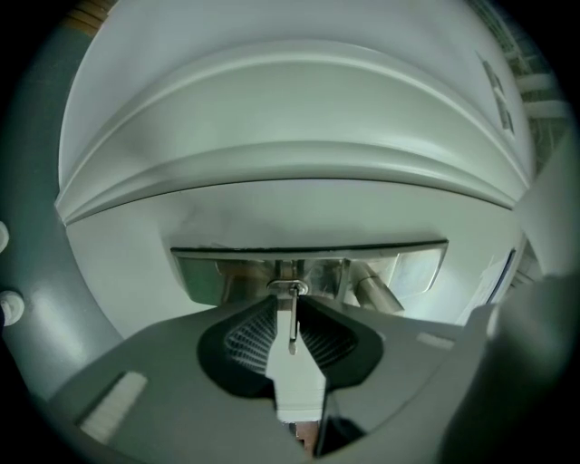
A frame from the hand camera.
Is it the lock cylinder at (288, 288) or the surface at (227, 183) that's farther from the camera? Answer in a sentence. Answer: Given the lock cylinder at (288, 288) and the surface at (227, 183), the farther one from the lens is the lock cylinder at (288, 288).
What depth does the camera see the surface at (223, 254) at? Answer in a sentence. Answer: Seen from the camera, the surface at (223, 254) lies at a depth of 11.4cm.
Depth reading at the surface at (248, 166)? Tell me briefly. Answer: The surface at (248, 166) is at a depth of 9.8cm.
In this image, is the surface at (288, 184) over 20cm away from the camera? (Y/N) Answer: N
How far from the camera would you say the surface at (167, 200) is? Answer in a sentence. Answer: The distance from the camera to the surface at (167, 200) is 10.4cm.
